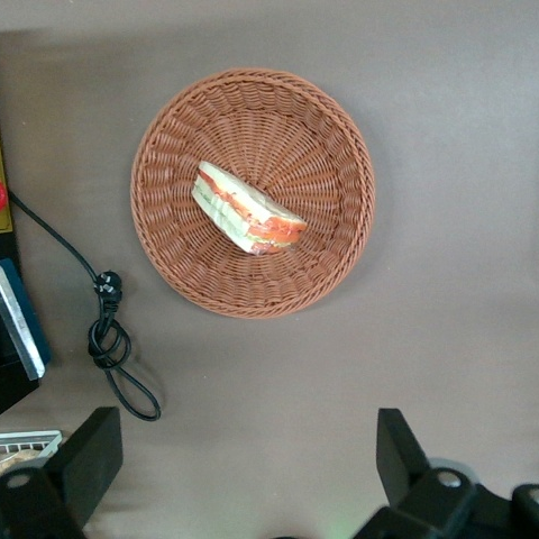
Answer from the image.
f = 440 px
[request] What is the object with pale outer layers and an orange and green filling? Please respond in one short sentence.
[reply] The object is a sandwich.
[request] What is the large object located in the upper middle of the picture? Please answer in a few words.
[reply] A round wicker basket
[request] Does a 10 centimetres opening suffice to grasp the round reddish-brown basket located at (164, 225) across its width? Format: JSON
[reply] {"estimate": false}
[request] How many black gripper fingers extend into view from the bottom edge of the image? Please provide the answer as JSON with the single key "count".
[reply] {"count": 2}
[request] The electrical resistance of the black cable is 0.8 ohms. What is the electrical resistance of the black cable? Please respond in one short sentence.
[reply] The electrical resistance of the black cable is 0.8 ohms.
